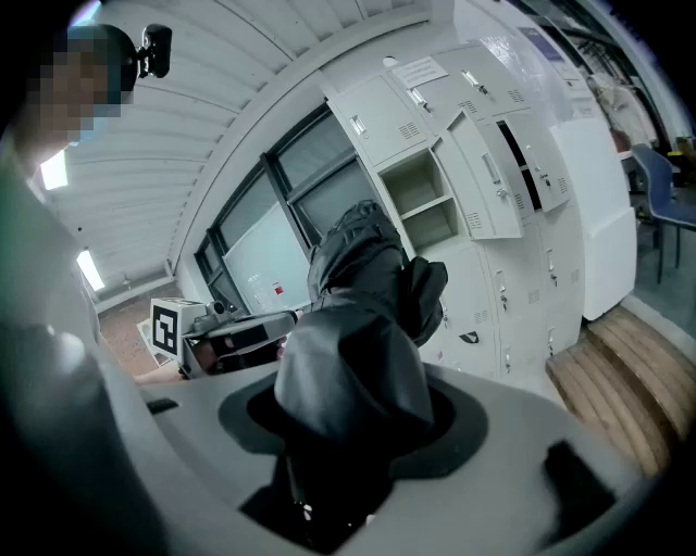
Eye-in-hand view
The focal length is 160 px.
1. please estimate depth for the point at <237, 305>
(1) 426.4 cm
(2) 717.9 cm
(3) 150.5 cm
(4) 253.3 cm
(4)
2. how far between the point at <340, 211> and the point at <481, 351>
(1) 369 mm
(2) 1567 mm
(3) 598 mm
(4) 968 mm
(2)
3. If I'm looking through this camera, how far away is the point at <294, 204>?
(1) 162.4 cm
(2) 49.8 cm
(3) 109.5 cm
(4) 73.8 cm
(1)
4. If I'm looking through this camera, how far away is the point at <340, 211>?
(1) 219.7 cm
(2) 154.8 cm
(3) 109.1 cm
(2)
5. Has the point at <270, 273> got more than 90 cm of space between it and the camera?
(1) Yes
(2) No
(1)
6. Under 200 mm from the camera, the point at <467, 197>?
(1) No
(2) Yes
(1)
